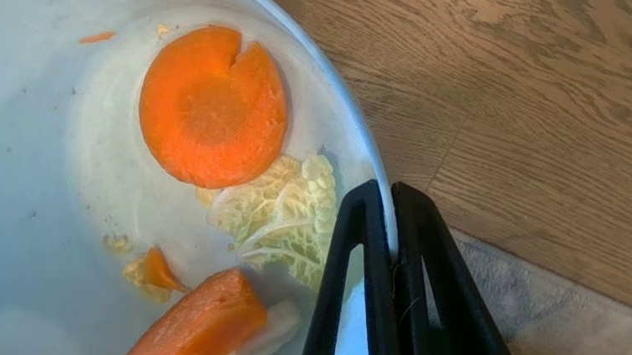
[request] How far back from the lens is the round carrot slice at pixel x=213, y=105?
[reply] 5.5 in.
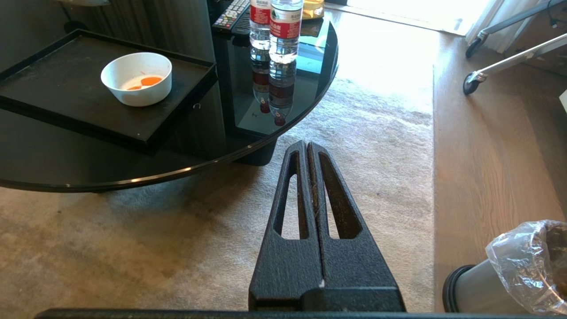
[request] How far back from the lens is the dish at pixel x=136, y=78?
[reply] 21.9 in.
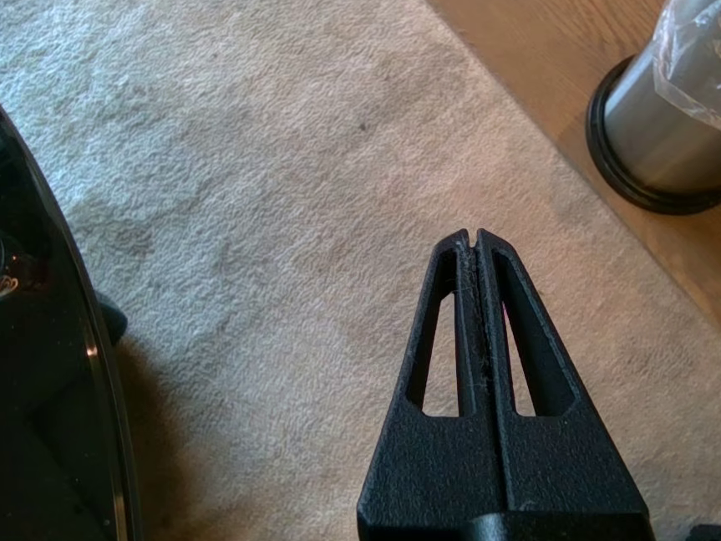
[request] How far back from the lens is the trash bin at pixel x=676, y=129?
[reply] 21.5 in.
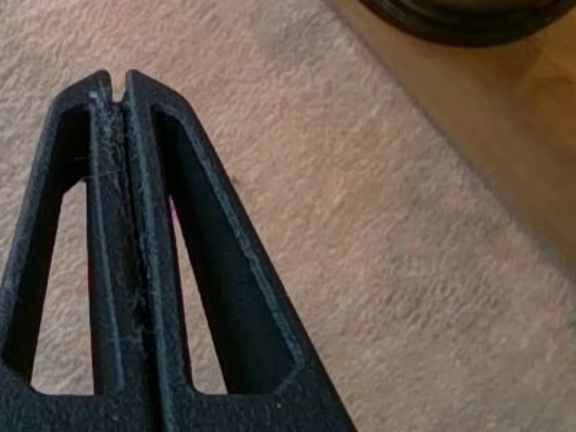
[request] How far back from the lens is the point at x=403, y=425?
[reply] 28.6 in.
